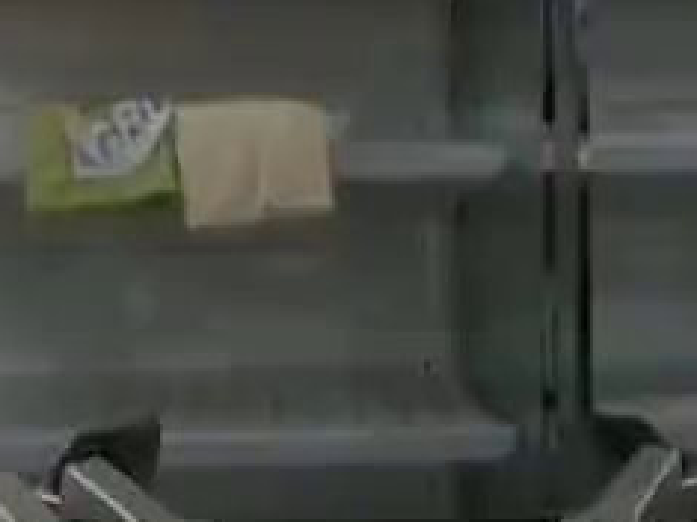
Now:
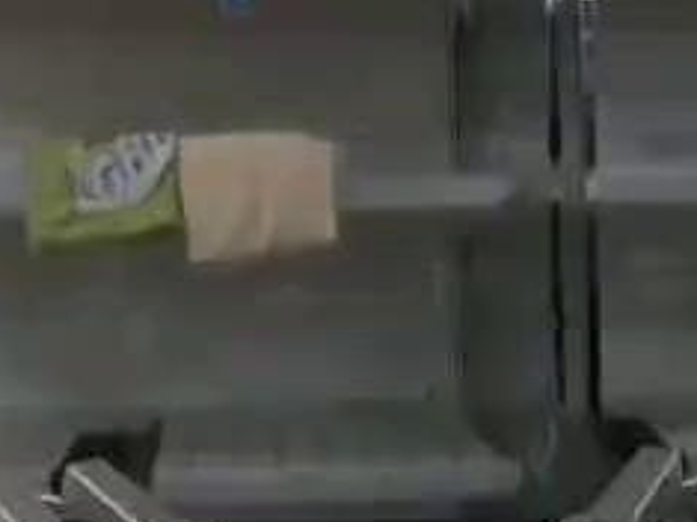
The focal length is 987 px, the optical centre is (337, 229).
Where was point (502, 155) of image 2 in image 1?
[497, 125]
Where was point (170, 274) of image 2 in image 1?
[168, 240]
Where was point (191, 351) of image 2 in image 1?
[188, 317]
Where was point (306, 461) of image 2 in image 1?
[302, 425]
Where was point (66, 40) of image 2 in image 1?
[63, 6]
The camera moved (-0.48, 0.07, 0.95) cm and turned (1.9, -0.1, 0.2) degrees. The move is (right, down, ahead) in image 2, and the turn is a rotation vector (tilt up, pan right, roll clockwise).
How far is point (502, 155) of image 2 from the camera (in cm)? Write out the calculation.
In image 1: (497, 125)
Lens distortion: small
Corrected for the turn = (497, 125) rotated by (-1.9, 0.1, -0.2) degrees = (498, 157)
Parallax in x = 498 − 502 = -4 px, too small to triangulate
Depth by eye ≈ 131.8 cm
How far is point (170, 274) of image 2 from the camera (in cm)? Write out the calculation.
In image 1: (168, 240)
Lens distortion: small
Corrected for the turn = (168, 240) rotated by (-1.9, 0.1, -0.2) degrees = (170, 273)
Parallax in y = 273 − 274 = -1 px, too small to triangulate
Depth by eye ≈ 155.7 cm
